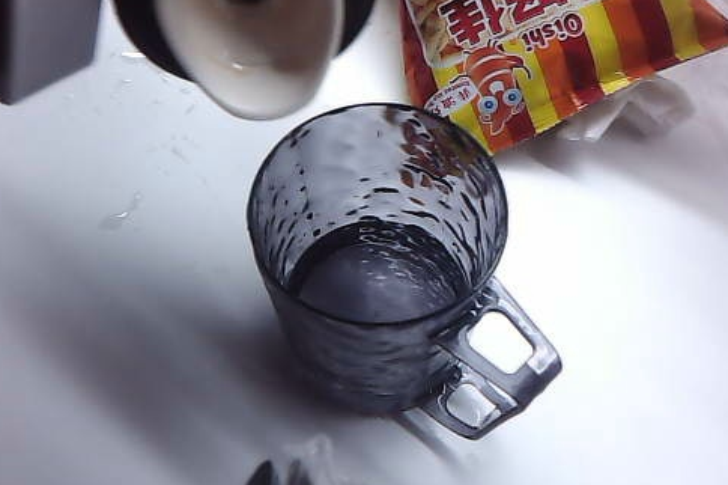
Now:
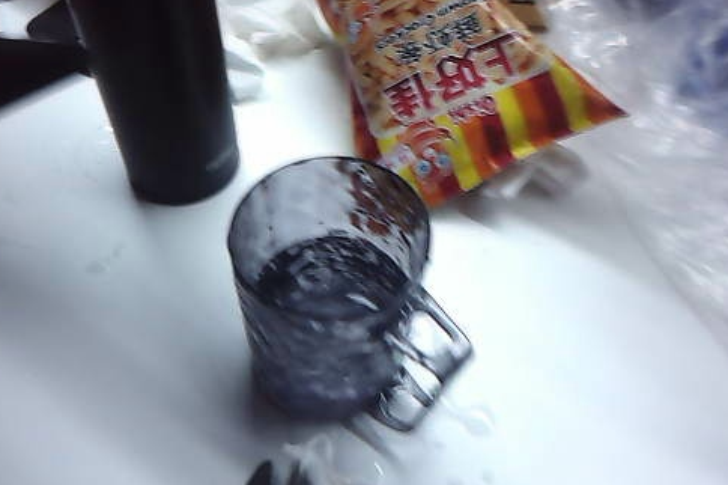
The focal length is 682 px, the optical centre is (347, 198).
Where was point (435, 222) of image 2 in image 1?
[500, 169]
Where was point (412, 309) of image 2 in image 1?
[481, 309]
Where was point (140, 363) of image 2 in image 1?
[157, 337]
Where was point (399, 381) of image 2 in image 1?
[462, 374]
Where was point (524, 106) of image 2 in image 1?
[617, 26]
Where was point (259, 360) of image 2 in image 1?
[291, 345]
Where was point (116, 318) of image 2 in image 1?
[130, 283]
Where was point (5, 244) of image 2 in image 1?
[6, 194]
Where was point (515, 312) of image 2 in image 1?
[596, 281]
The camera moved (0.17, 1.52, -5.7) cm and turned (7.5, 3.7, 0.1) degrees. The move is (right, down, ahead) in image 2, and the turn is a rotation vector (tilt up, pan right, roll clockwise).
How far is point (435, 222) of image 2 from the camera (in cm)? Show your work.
In image 1: (500, 169)
Lens distortion: small
With the camera's turn undone = (500, 169) rotated by (-7.5, -3.7, -0.1) degrees = (455, 258)
Parallax in y = 258 - 222 = 36 px
Pixels from centre = 258 - 198 = 60 px
Depth = (focal length * move down - pixels from centre * move ahead) / parallax = (682 * 1.52 - 60 * (-5.7)) / 36 = (1036.64 - (-342)) / 36 = 1378.64 / 36 = 38.3 cm
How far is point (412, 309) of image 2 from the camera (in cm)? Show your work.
In image 1: (481, 309)
Lens distortion: small
With the camera's turn undone = (481, 309) rotated by (-7.5, -3.7, -0.1) degrees = (439, 401)
Parallax in y = 401 - 309 = 92 px
Pixels from centre = 401 - 198 = 203 px
Depth = (focal length * move down - pixels from centre * move ahead) / parallax = (682 * 1.52 - 203 * (-5.7)) / 92 = (1036.64 - (-1157.1)) / 92 = 2193.74 / 92 = 23.8 cm
